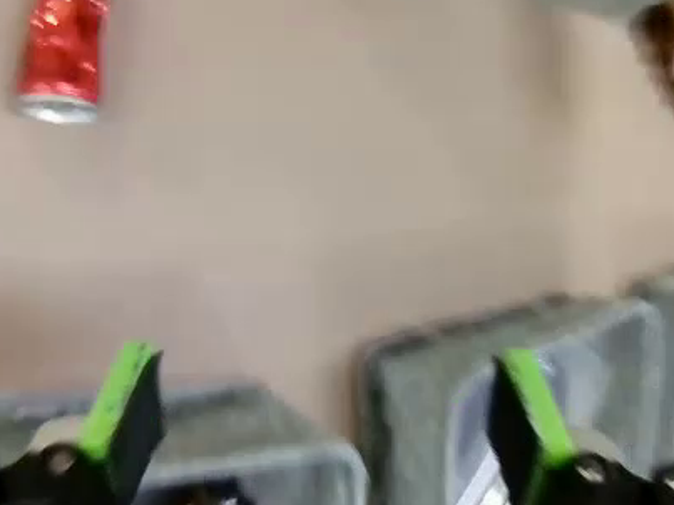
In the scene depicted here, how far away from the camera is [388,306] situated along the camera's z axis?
0.484 metres

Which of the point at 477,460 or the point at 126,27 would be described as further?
the point at 477,460

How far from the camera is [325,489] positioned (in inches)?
13.85

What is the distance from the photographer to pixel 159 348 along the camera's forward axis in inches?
15.10

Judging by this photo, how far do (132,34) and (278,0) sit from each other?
120 mm

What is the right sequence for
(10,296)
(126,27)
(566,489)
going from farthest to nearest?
(126,27) > (10,296) > (566,489)

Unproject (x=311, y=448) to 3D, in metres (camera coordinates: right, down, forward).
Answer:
(-0.012, 0.103, 0.307)

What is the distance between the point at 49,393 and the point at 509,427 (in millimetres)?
310

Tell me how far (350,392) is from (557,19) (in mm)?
473

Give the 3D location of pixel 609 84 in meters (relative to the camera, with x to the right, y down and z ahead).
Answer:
(0.341, -0.201, 0.680)

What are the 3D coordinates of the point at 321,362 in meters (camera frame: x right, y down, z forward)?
(-0.011, 0.082, 0.449)

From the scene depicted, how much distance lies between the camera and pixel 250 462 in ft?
0.939

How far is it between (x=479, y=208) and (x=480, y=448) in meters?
0.221

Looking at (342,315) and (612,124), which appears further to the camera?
(612,124)

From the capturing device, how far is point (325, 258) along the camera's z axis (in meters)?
0.452

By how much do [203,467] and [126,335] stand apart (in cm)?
13.2

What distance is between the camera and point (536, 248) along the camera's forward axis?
58.6cm

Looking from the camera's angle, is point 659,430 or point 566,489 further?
point 659,430

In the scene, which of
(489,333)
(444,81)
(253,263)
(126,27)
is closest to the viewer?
(126,27)

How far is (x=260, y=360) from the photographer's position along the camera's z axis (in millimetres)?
423

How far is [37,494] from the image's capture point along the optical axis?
89 mm

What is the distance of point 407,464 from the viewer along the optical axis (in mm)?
411

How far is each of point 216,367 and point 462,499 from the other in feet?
0.898
